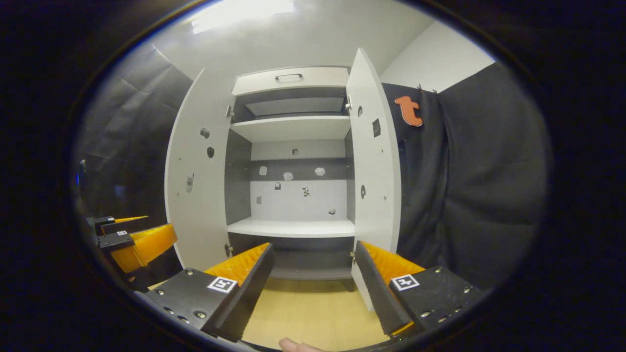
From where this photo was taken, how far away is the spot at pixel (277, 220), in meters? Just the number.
0.780
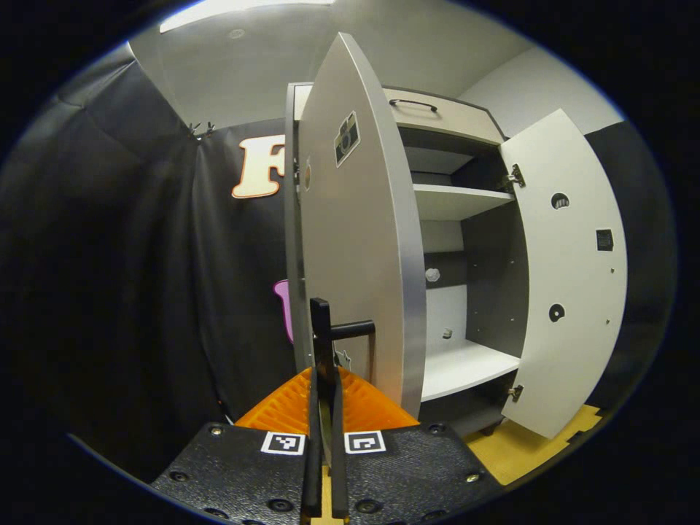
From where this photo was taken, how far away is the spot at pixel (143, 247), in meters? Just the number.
0.414
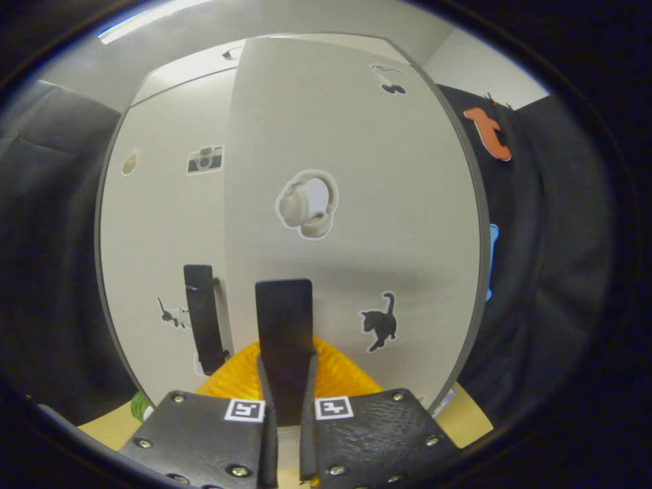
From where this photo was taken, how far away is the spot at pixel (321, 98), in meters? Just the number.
0.157
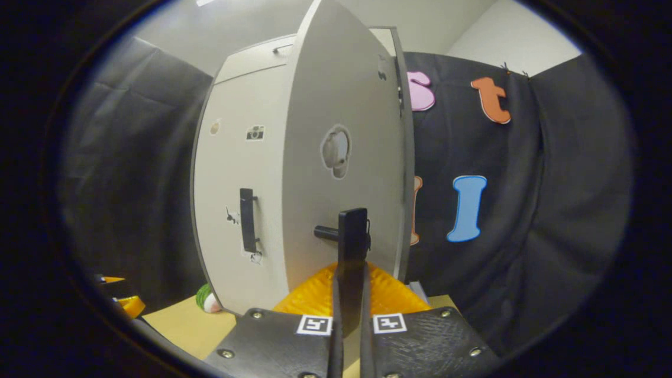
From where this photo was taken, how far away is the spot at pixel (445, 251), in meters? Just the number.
0.674
